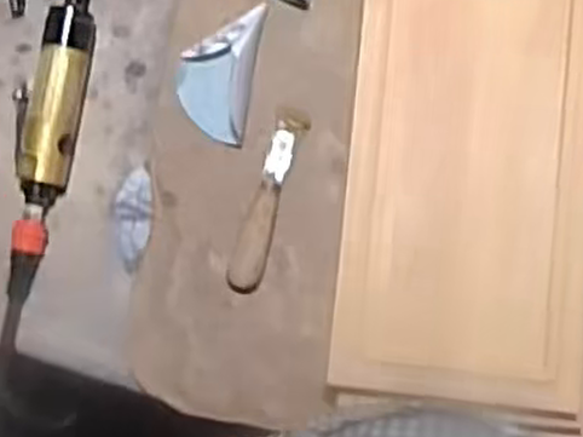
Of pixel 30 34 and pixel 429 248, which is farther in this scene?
pixel 30 34

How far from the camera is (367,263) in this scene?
0.667 metres

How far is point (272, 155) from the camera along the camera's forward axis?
730mm

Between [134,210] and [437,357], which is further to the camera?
[134,210]

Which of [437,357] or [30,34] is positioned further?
[30,34]

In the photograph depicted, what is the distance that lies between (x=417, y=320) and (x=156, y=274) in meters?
0.213

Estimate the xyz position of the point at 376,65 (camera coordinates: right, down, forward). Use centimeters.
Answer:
(6.3, -11.4, 68.1)

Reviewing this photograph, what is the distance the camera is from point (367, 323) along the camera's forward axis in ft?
2.167

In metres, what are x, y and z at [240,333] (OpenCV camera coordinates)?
(-0.041, 0.090, 0.722)

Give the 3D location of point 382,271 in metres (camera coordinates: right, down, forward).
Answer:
(0.066, 0.039, 0.667)

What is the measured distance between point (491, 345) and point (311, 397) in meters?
0.149

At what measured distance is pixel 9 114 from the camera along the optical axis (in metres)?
0.759

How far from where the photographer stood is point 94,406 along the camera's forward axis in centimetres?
93.4

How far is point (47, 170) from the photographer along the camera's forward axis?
2.389ft

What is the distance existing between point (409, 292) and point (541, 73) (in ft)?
0.613

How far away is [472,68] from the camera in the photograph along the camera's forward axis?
26.64 inches

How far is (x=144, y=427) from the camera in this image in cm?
95.7

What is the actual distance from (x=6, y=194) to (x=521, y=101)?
1.372 feet

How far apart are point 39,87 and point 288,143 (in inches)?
8.22

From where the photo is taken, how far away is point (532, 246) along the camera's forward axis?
66.4 centimetres

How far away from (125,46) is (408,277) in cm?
30.7
